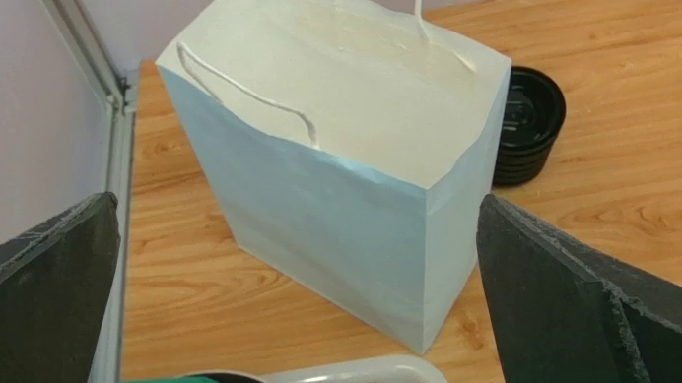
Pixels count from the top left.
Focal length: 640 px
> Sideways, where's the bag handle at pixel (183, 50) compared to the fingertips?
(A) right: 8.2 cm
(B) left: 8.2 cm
B
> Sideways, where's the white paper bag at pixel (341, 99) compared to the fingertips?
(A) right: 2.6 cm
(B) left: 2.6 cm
A
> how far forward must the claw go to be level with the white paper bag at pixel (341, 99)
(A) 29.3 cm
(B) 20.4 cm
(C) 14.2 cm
B
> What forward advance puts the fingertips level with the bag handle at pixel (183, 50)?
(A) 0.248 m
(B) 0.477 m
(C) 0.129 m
A
